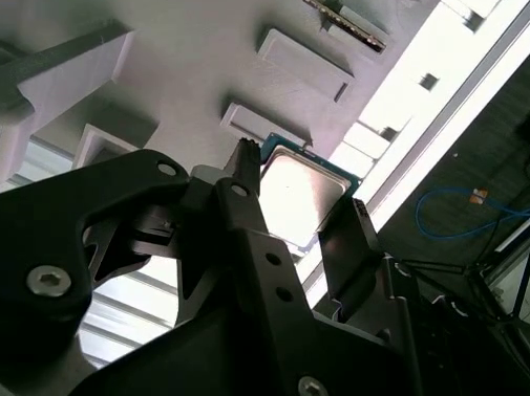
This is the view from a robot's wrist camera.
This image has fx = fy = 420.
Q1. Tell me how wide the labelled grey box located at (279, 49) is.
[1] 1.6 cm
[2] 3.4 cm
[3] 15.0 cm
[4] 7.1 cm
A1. 1

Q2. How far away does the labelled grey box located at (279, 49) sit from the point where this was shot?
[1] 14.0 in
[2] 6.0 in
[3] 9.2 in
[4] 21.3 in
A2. 3

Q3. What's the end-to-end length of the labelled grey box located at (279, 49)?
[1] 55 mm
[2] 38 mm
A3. 1

